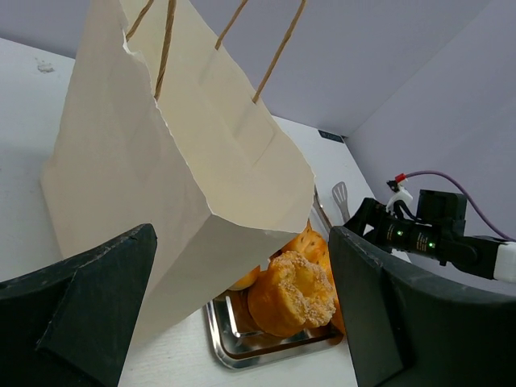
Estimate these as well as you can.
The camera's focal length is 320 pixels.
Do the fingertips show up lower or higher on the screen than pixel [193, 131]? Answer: lower
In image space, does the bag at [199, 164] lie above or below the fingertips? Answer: above
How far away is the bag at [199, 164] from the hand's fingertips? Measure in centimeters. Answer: around 18.8 cm
